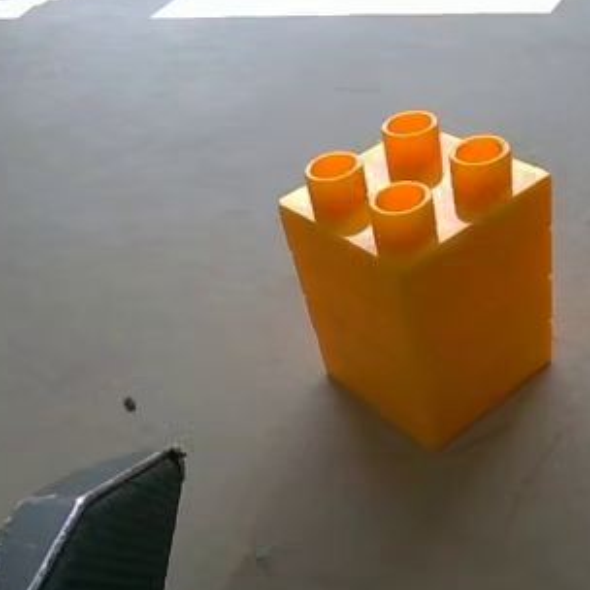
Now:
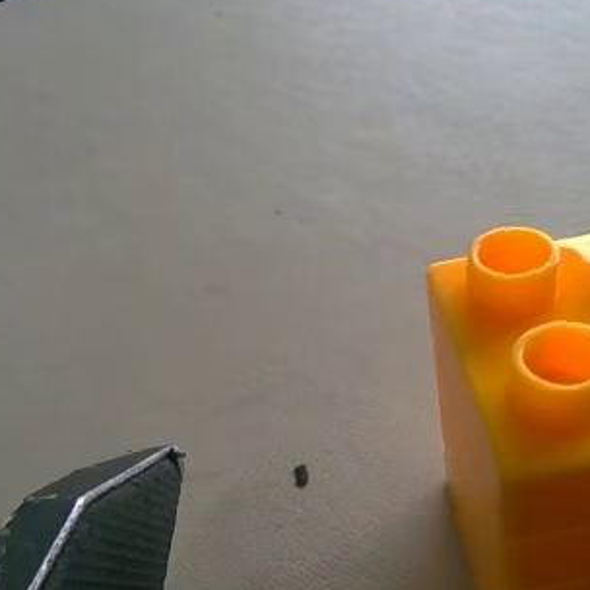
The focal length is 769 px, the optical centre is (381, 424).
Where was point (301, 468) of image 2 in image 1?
[128, 399]
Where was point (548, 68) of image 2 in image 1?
[234, 90]
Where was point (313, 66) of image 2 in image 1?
[39, 133]
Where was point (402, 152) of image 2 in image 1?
[138, 176]
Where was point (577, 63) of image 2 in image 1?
[255, 81]
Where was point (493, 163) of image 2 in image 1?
[213, 166]
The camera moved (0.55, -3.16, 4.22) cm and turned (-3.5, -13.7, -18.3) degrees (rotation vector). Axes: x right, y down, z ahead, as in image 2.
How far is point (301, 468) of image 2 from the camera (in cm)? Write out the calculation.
In image 1: (128, 399)
Lens distortion: small
Corrected for the turn = (128, 399) rotated by (3.5, 13.7, 18.3) degrees = (343, 308)
Shift in y = 308 - 468 = -160 px
Pixels from centre = 308 - 424 = -116 px
Depth = (focal length · move down - pixels from centre · move ahead) / shift = (769 · (-3.16) - (-116) · 4.22) / (-160) = (-2430.04 - (-489.52)) / (-160) = -1940.52 / (-160) = 12.1 cm
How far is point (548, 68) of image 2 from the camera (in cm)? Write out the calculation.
In image 1: (234, 90)
Lens distortion: small
Corrected for the turn = (234, 90) rotated by (3.5, 13.7, 18.3) degrees = (538, 32)
Shift in y = 32 - 68 = -36 px
Pixels from centre = 32 - 424 = -392 px
Depth = (focal length · move down - pixels from centre · move ahead) / shift = (769 · (-3.16) - (-392) · 4.22) / (-36) = (-2430.04 - (-1654.24)) / (-36) = -775.8 / (-36) = 21.5 cm
